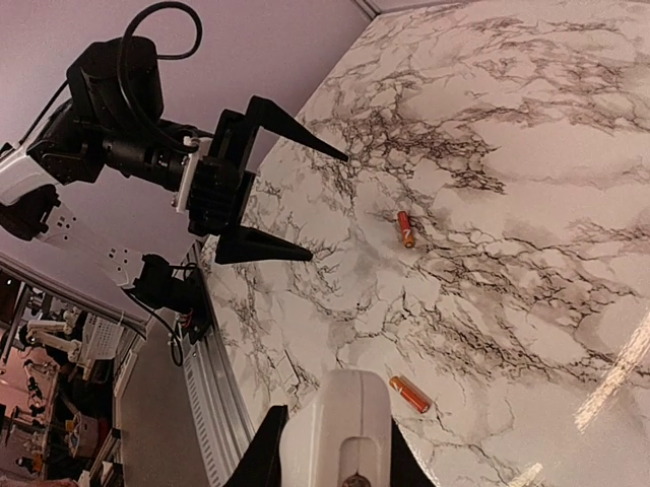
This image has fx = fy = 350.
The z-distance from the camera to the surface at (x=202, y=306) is 62.7 centimeters.
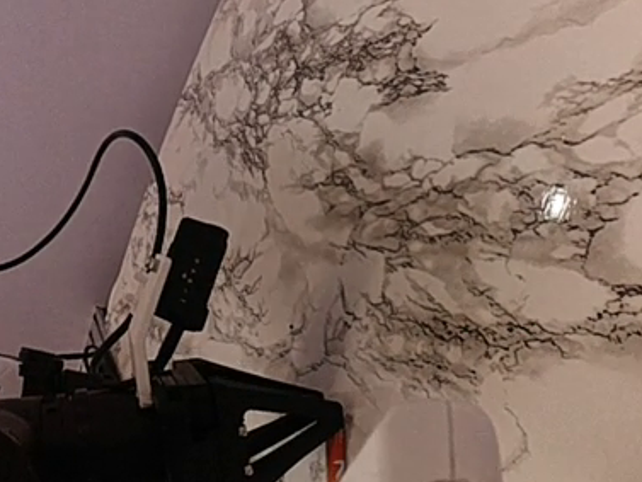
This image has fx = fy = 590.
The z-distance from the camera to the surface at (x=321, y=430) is 30.4 centimeters.
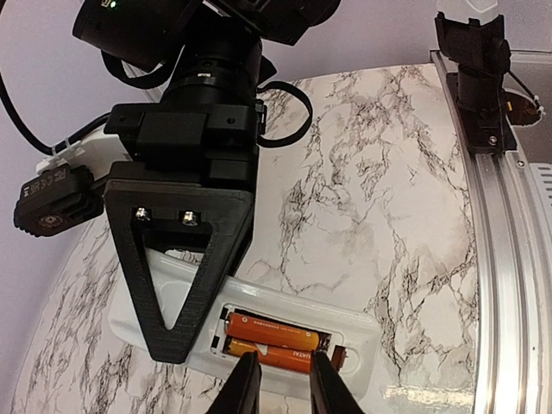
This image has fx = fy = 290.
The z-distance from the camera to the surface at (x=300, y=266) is 30.7 centimeters.
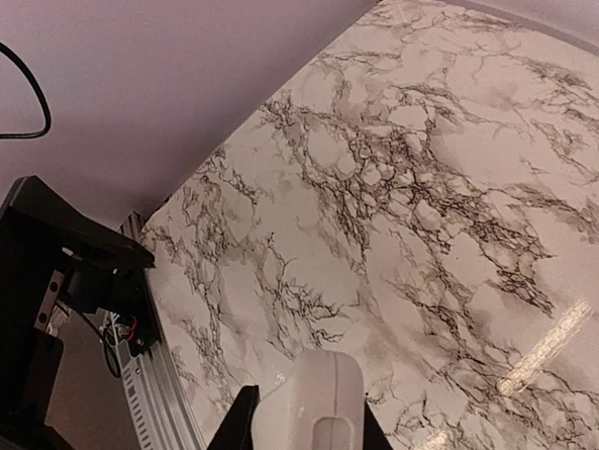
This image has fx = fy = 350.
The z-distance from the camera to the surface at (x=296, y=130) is 52.1 centimeters.
